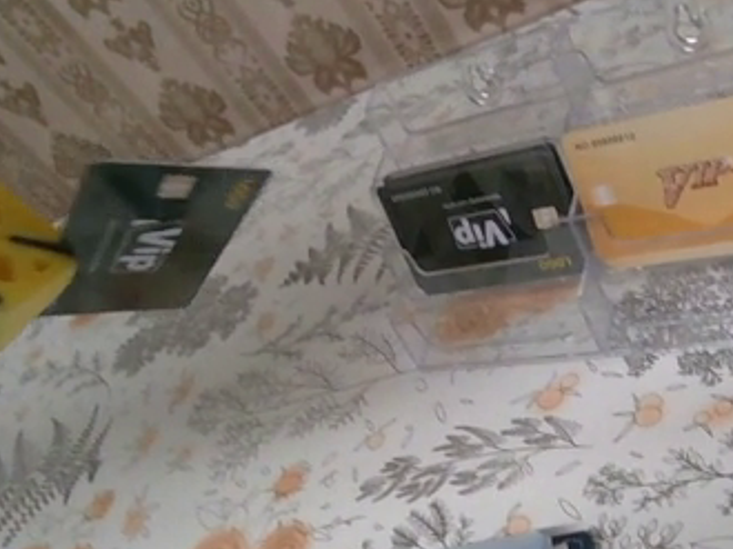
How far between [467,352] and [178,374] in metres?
0.214

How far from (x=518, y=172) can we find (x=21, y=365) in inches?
18.56

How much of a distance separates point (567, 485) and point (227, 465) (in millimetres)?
201

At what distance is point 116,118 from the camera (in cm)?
81.7

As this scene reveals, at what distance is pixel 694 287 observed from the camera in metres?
0.353

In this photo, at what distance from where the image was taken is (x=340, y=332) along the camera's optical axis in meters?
0.481

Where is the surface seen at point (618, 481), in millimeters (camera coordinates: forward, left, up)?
(310, -94, -77)

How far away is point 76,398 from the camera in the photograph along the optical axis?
1.974 feet

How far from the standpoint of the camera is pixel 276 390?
1.570 ft

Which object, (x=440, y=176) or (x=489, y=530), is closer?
(x=489, y=530)

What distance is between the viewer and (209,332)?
562 millimetres

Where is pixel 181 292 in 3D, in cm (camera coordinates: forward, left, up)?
(32.4, 6.5, -0.7)

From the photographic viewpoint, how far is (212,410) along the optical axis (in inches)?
19.72

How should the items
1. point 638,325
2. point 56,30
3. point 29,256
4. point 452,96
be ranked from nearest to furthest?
point 29,256 → point 638,325 → point 452,96 → point 56,30

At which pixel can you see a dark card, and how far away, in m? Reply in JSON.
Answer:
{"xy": [149, 238], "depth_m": 0.296}

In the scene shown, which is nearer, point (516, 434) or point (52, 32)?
point (516, 434)

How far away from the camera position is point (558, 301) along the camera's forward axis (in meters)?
0.396

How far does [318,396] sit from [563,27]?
0.949 feet
